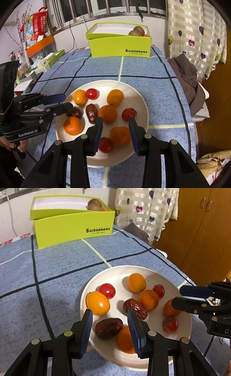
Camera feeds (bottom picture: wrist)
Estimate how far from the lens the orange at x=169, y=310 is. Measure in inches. 6.7 in
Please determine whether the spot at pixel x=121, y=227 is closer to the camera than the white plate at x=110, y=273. No
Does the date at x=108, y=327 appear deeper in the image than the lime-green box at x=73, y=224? No
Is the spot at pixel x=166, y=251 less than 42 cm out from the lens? No
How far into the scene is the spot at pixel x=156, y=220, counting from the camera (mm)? 748 mm
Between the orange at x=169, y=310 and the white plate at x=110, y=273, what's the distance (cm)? 12.7 cm
